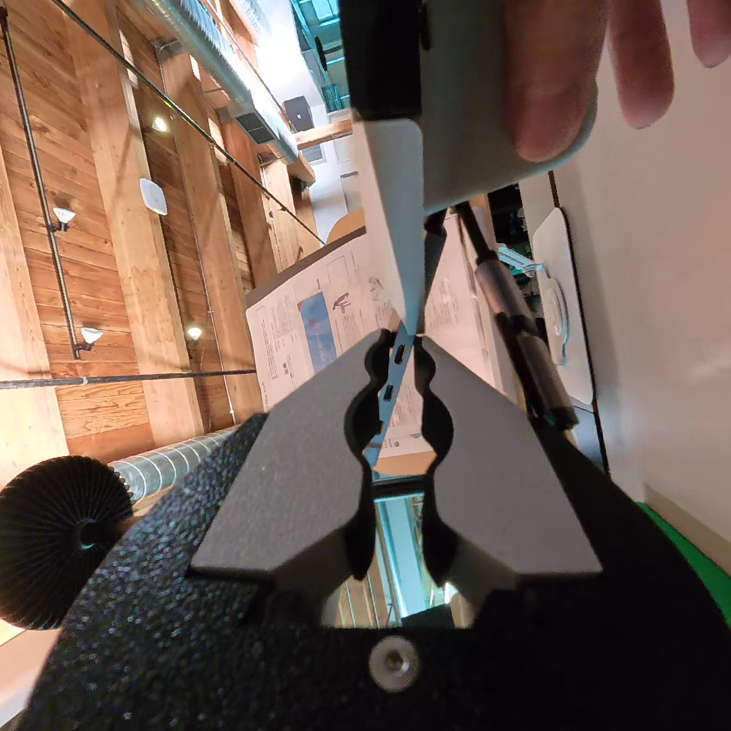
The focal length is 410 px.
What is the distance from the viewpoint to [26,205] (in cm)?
301.6

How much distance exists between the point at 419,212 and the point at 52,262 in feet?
12.28

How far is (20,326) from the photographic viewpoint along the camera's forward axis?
236.0 cm

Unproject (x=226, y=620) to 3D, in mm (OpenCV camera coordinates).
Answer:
(-19, 36, 58)

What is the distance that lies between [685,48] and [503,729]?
0.30 meters

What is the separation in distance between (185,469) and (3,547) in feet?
5.82

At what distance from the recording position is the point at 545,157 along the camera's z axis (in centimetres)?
10.0

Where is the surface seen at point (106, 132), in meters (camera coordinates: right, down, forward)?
(-2.088, -1.899, 3.647)

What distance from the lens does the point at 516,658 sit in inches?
1.88

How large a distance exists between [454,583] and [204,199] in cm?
543.4

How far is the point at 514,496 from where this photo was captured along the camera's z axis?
7.3 cm

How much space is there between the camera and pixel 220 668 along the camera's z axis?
0.05 m

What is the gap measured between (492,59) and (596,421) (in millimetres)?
450

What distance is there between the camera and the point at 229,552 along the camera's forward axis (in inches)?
2.66

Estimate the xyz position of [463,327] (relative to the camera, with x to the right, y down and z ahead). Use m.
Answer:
(0.108, -0.041, 0.438)

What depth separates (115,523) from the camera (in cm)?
109.3

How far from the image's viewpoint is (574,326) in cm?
45.4

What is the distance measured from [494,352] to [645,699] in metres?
0.38
